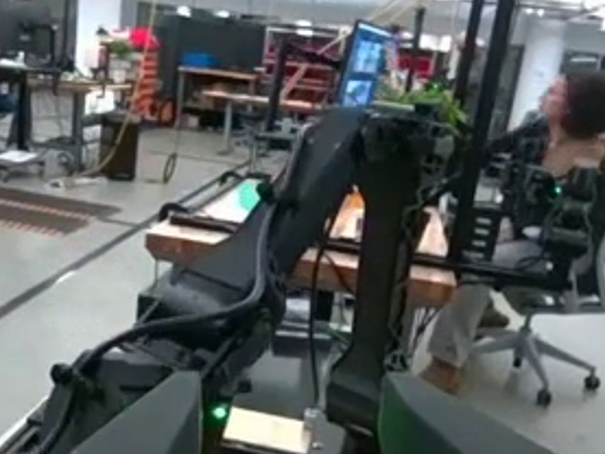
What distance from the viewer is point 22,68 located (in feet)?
18.049

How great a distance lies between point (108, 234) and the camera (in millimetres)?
4890

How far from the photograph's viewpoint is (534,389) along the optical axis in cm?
323.7

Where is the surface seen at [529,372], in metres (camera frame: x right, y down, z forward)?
(1.074, 0.699, 3.437)

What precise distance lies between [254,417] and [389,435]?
825mm

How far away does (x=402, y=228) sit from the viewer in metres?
0.580

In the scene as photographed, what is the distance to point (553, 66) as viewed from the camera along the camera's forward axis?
563.3 cm

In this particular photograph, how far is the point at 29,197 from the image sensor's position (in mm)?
5450

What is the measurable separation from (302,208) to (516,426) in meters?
2.631

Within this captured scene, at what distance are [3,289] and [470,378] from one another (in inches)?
94.72

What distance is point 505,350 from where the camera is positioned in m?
3.309

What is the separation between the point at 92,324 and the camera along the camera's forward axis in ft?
10.914

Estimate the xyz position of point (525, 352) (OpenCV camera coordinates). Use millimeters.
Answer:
(1014, 583, 3317)

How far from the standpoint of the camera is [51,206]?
533.2 centimetres

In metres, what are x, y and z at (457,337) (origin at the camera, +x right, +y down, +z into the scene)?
(0.596, 0.434, 2.797)

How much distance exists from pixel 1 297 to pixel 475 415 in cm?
374.5
